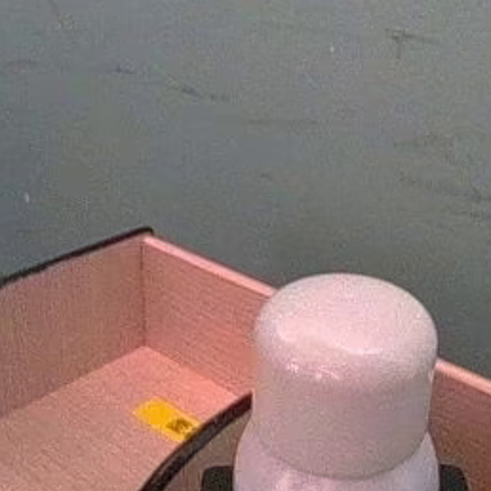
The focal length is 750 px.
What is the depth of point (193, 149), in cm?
39.8
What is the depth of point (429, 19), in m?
0.30
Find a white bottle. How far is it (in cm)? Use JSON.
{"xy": [333, 457], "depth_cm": 13.2}
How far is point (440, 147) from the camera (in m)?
0.31
